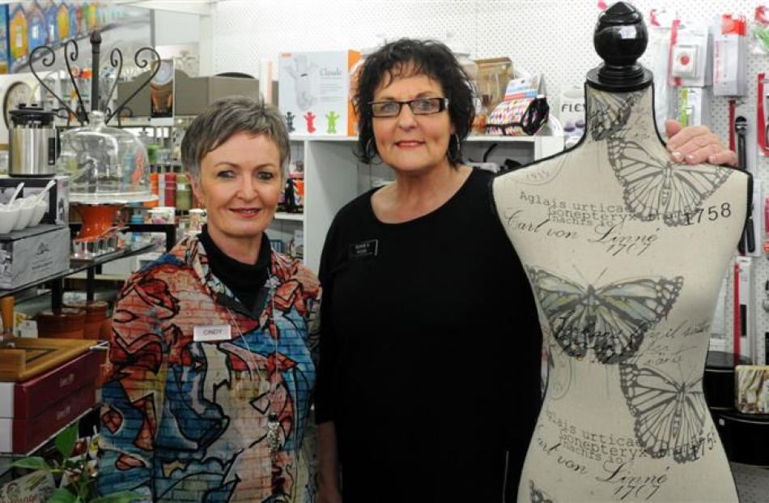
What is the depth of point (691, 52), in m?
3.596
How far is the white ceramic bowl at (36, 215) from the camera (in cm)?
195.9
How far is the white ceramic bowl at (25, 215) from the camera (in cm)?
187.9
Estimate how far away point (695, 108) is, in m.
3.635
